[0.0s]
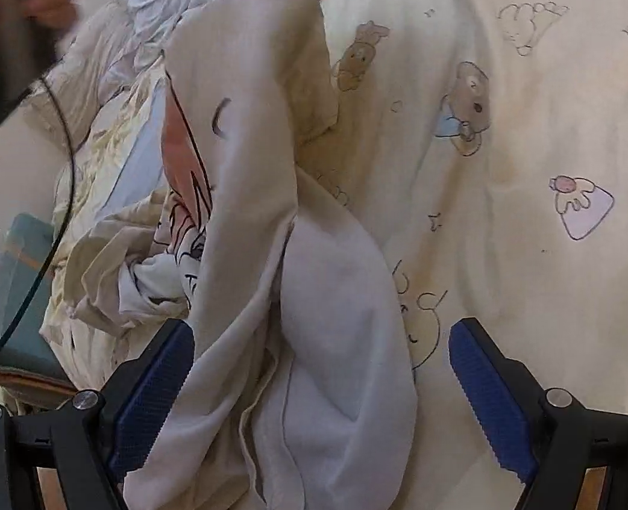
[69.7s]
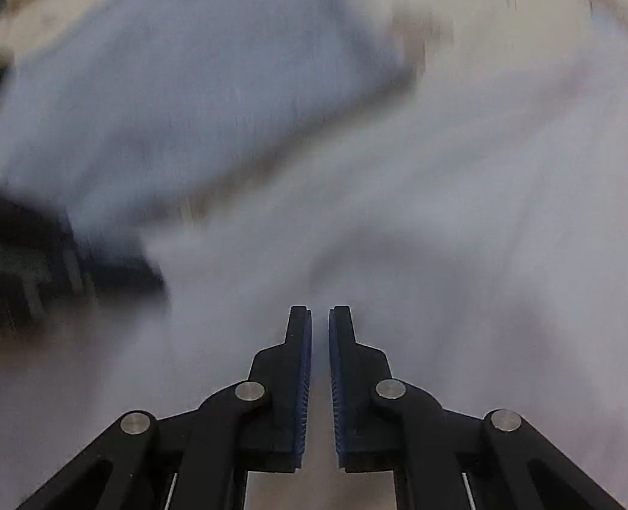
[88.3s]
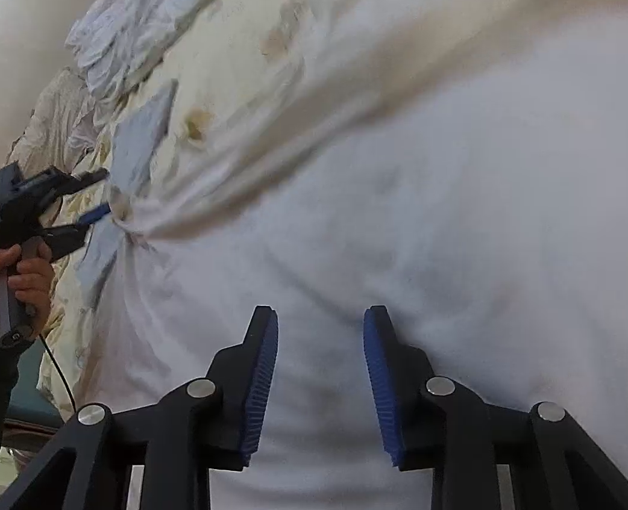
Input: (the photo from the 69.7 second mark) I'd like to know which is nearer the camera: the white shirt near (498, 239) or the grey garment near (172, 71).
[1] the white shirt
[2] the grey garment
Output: 1
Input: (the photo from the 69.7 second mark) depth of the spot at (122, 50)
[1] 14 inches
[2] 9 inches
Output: 2
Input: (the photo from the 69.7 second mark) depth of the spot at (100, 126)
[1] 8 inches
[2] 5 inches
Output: 1
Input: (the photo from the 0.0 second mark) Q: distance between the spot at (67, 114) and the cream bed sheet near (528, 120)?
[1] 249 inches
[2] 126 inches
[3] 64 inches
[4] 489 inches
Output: 3
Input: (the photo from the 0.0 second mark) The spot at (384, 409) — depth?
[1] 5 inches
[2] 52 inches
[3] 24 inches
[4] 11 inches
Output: 1
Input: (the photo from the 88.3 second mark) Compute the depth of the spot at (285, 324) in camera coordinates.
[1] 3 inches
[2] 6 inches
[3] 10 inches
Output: 2
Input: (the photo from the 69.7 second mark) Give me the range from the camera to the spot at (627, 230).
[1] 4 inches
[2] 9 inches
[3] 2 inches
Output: 1
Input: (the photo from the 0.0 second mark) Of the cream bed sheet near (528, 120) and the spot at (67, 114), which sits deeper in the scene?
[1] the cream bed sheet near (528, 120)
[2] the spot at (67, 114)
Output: 2
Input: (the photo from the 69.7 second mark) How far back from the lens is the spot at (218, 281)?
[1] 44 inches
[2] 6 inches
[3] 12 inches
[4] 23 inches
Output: 2
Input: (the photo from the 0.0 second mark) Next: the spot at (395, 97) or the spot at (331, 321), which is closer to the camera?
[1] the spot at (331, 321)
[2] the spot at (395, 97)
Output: 1
